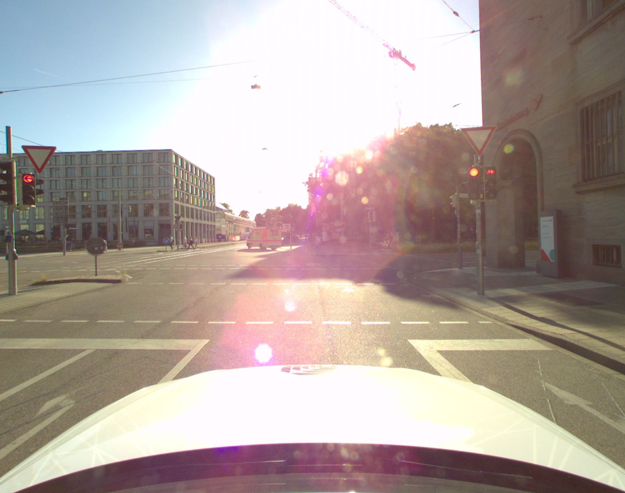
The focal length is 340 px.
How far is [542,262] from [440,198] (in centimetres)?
3547

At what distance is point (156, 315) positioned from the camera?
6.84m

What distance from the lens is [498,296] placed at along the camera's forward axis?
8306 mm

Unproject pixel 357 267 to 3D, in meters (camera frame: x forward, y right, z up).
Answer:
(16.90, 2.18, -0.99)

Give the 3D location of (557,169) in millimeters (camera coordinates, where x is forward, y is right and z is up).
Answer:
(10332, 7263, 2275)

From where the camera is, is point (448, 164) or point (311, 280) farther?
point (448, 164)

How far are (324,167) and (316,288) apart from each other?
4210 cm

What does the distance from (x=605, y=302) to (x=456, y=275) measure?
5.44 m

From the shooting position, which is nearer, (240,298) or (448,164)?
(240,298)

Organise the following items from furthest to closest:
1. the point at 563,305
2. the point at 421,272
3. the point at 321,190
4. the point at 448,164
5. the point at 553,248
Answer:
1. the point at 321,190
2. the point at 448,164
3. the point at 421,272
4. the point at 553,248
5. the point at 563,305

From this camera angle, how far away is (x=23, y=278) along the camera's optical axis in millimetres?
14126

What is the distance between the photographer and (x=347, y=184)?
44404 millimetres

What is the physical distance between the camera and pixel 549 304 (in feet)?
23.4

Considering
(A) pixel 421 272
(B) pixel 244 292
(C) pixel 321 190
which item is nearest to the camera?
(B) pixel 244 292

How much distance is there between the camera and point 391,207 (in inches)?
1760

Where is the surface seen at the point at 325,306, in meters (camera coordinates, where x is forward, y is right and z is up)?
(7.64, 0.27, -1.29)

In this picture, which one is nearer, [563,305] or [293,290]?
[563,305]

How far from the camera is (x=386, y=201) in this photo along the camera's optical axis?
43.1 meters

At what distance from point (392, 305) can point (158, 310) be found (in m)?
5.10

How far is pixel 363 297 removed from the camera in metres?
8.77

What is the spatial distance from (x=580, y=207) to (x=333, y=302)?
736 cm

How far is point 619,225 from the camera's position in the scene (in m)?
8.39

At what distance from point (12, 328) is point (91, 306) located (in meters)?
1.82
